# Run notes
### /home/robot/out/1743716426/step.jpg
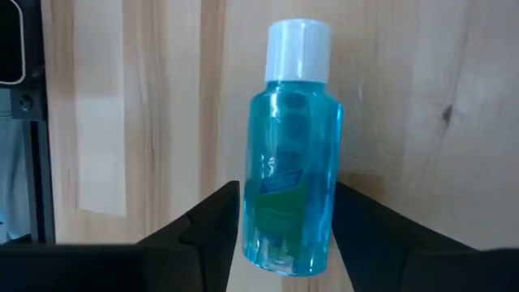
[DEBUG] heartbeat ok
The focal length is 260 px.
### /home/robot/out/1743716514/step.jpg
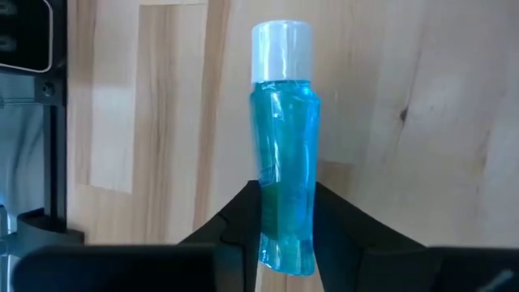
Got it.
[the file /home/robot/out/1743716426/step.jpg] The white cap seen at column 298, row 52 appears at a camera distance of 8.0 centimeters.
